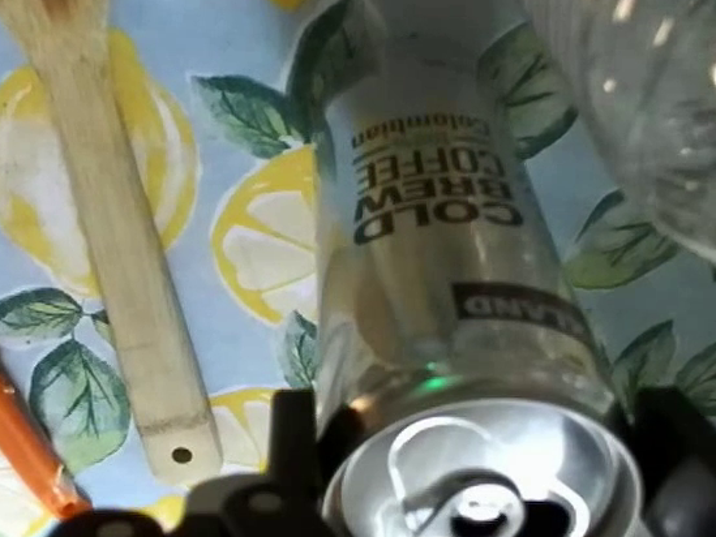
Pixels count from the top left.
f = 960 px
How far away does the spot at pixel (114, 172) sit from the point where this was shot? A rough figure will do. 29 cm.
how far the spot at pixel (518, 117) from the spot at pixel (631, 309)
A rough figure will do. 8 cm.
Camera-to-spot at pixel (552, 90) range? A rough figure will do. 29 cm.
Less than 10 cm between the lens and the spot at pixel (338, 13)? No.
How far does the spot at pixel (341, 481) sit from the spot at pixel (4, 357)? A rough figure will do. 21 cm.
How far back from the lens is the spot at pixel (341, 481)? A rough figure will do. 16 cm.
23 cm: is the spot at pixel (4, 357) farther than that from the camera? Yes.
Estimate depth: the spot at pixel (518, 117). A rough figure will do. 29 cm.
